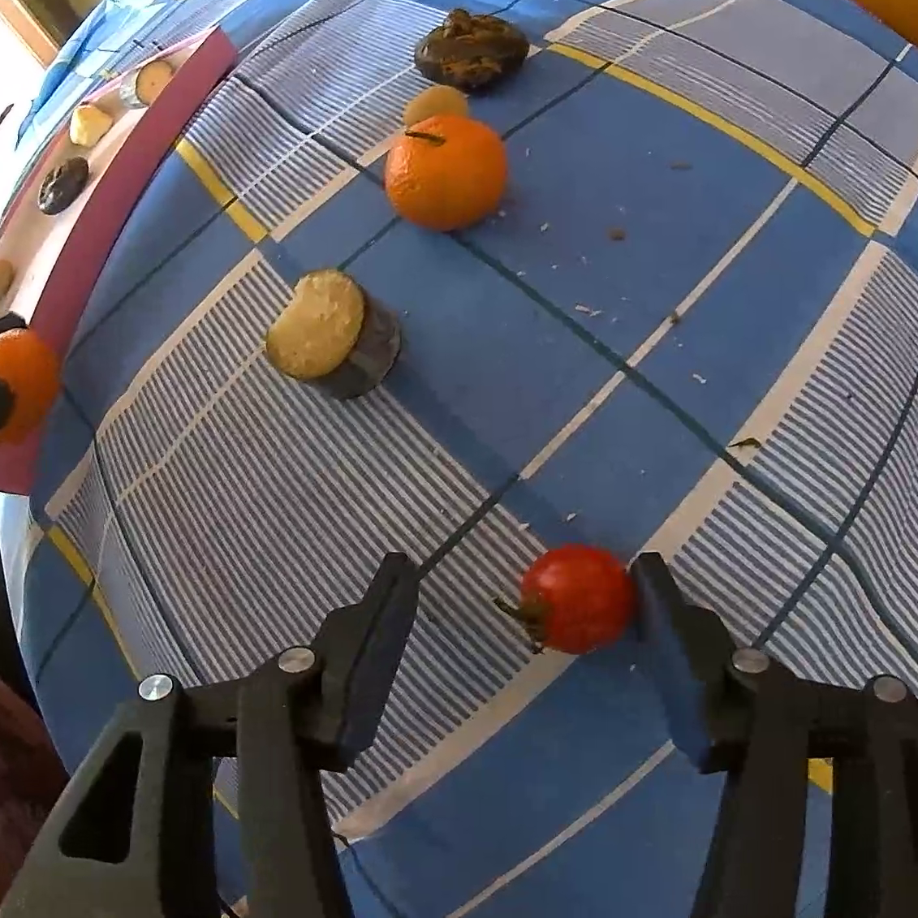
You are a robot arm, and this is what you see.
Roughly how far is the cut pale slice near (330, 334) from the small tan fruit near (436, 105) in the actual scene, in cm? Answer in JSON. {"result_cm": 10}
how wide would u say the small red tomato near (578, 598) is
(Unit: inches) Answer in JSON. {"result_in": 1}
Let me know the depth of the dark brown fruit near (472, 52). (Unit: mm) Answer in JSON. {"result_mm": 160}
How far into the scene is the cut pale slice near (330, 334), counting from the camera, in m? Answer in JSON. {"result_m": 0.13}
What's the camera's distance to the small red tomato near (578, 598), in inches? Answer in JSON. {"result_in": 4}
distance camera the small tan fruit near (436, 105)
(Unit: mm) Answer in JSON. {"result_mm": 155}
